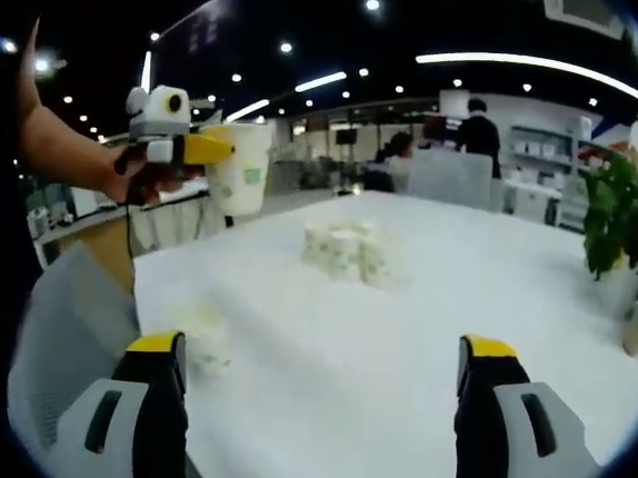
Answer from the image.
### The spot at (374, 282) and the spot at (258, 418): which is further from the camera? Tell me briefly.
The spot at (374, 282), by depth.

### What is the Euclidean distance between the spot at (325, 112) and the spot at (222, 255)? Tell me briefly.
5.681 metres or so.

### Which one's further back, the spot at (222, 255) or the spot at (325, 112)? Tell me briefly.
Probably the spot at (325, 112).

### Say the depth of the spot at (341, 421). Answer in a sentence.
The spot at (341, 421) sits about 0.175 metres away.

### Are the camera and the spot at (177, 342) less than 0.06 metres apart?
no

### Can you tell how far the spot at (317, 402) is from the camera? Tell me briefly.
Depth: 0.199 metres.

